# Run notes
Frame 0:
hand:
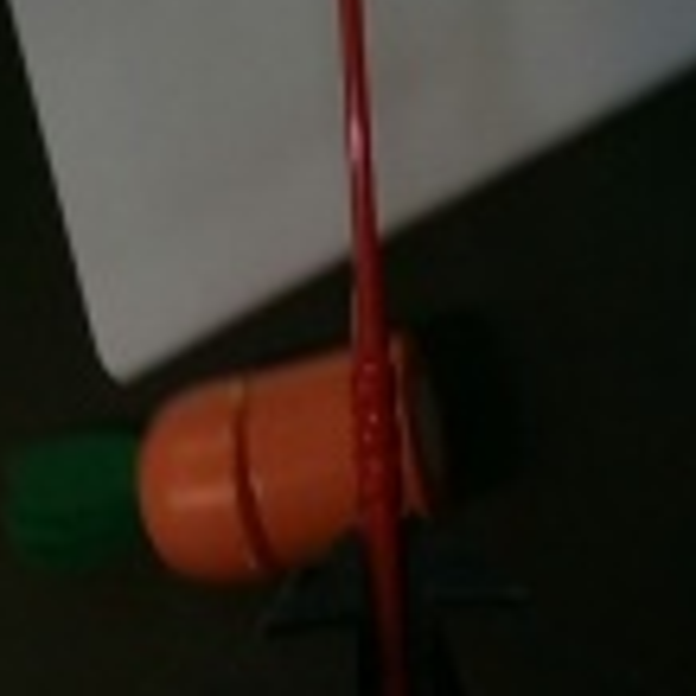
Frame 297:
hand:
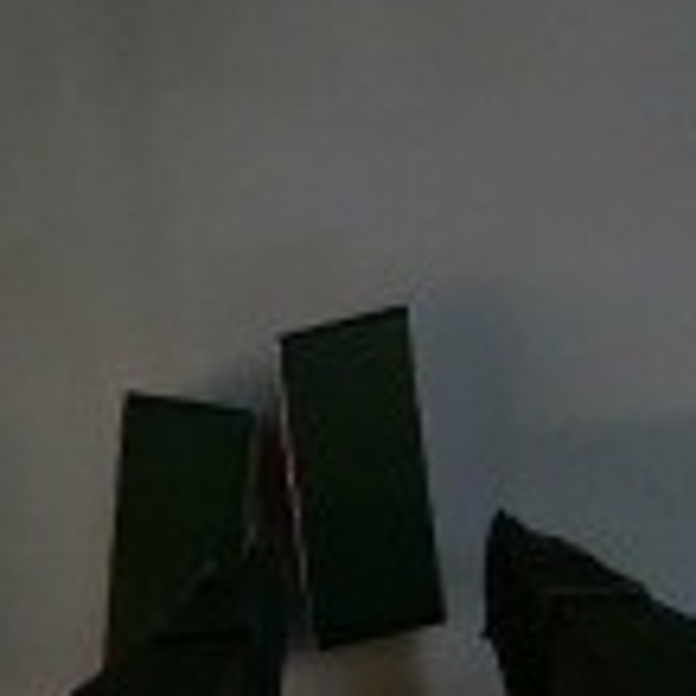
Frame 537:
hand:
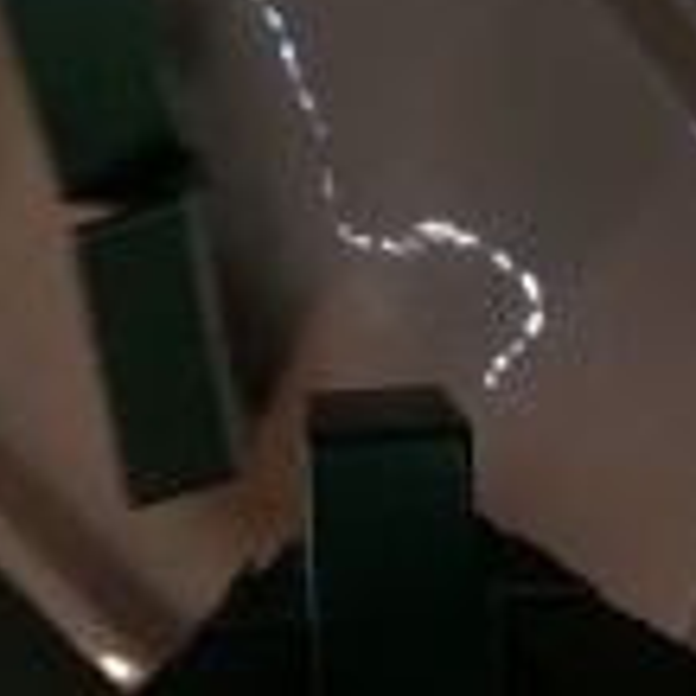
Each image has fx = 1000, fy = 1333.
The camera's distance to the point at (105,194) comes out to 16.5cm.
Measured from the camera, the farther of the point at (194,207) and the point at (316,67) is the point at (316,67).
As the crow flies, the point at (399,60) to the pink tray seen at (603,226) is 4.7cm.
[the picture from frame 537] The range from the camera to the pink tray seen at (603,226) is 20.1cm.
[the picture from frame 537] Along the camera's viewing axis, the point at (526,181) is 20.0cm out.
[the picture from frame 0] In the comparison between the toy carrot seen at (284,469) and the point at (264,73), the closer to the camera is the toy carrot seen at (284,469).
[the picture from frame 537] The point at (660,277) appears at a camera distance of 20.2cm.
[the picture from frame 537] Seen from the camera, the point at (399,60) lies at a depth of 19.7cm.
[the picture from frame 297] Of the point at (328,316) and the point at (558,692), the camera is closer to the point at (558,692).
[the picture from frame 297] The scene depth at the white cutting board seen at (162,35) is 19.0cm.
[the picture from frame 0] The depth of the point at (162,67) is 27.3cm.
